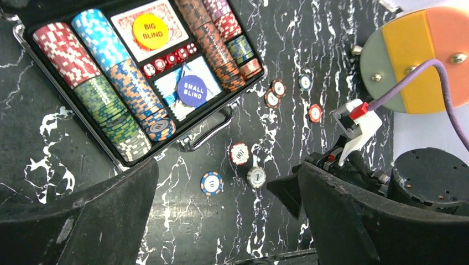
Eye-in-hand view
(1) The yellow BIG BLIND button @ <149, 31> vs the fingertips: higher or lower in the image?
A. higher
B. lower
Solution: A.
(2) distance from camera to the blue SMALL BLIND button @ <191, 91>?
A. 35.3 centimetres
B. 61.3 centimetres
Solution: A.
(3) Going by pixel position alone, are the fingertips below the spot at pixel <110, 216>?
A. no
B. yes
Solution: A.
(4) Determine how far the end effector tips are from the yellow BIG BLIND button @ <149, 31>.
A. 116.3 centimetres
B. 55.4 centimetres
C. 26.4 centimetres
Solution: C.
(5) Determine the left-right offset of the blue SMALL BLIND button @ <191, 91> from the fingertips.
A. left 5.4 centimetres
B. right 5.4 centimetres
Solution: A.
